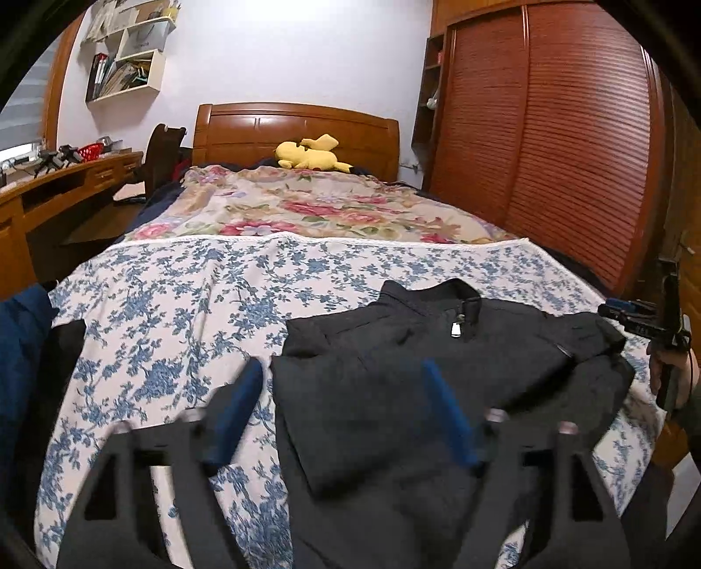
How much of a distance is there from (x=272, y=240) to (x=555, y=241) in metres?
1.027

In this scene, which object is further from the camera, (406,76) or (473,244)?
(406,76)

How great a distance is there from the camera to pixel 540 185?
839mm

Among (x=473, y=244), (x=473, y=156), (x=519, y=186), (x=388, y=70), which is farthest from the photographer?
(x=388, y=70)

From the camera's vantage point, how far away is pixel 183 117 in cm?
124.8

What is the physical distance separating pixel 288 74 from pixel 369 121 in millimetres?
662

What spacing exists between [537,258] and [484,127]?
855 mm

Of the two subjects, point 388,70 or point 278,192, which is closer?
point 278,192

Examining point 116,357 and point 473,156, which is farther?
point 473,156

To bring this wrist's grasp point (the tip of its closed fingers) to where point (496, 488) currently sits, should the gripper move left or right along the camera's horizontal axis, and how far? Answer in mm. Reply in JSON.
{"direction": "right", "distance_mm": 38}

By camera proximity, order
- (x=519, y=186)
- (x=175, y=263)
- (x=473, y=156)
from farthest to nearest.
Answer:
(x=473, y=156)
(x=519, y=186)
(x=175, y=263)

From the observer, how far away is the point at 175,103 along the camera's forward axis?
1.173m

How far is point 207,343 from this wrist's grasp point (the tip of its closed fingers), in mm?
224

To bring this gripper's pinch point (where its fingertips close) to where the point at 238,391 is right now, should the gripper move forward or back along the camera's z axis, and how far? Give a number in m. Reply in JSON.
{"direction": "back", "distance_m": 0.041}

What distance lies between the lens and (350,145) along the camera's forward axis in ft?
5.335

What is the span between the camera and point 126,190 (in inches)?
39.60

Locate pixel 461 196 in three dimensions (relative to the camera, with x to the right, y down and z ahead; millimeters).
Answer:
(657, -551, 1347)

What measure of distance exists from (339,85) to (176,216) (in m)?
1.480

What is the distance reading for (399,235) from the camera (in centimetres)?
76.2

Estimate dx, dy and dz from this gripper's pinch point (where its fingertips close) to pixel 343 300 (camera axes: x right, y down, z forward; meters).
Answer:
(0.000, -0.026, 0.291)

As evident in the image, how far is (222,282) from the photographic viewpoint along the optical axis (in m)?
0.409

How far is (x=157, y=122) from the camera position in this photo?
3.910 ft

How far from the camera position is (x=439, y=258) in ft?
2.116

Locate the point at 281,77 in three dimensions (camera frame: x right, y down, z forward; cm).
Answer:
(-40.3, -142.4, 131.7)

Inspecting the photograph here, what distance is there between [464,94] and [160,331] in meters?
1.762

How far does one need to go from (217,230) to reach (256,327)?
15.96 inches

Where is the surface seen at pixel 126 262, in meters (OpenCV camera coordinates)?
(-0.432, -0.065, 0.412)
